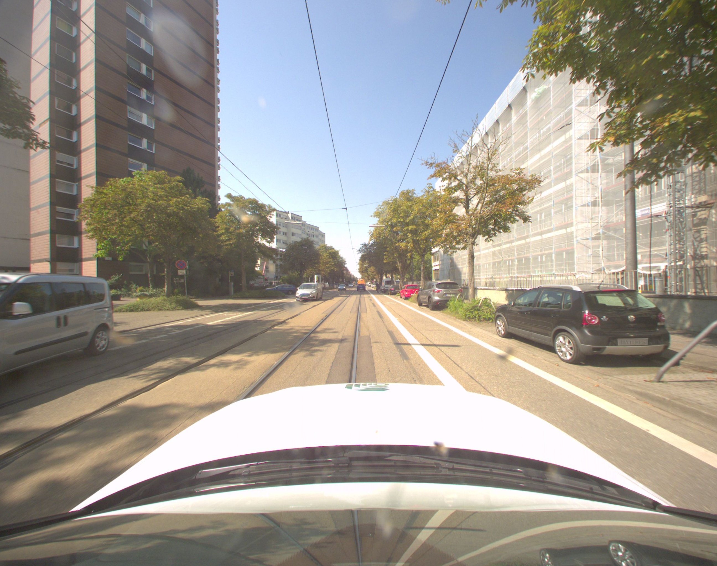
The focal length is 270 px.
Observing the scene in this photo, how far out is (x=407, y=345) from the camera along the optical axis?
6.47 meters

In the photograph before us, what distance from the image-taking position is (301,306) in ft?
58.0

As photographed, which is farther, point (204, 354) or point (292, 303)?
point (292, 303)

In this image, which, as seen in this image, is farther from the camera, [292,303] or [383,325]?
[292,303]

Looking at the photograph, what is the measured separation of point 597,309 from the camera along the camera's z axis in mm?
4823

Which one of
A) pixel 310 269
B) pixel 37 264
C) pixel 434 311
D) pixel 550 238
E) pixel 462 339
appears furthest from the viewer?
pixel 310 269

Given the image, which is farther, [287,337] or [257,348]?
[287,337]

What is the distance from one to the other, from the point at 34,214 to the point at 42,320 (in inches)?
1848

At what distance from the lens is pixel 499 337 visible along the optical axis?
25.0 feet

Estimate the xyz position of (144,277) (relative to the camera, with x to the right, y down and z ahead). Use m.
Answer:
(-24.31, -0.41, 29.77)

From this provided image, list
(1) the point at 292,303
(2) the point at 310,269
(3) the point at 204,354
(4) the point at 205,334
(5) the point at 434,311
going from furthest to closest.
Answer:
(2) the point at 310,269, (1) the point at 292,303, (5) the point at 434,311, (4) the point at 205,334, (3) the point at 204,354

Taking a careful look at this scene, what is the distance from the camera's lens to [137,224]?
1618 cm

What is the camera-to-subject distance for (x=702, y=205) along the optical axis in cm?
1037

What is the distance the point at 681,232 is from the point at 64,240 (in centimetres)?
4727

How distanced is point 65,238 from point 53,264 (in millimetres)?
2948

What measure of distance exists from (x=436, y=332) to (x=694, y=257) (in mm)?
11431

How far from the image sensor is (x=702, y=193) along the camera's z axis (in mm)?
11318

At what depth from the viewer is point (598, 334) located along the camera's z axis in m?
4.80

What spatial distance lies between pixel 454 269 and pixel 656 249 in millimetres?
33216

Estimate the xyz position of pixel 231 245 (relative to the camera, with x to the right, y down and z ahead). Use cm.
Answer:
(-1388, -375, 2828)

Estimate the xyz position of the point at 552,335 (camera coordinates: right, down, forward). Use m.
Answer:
(3.97, 1.13, 5.63)

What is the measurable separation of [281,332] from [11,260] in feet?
151

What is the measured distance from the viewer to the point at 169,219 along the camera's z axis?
14837 mm
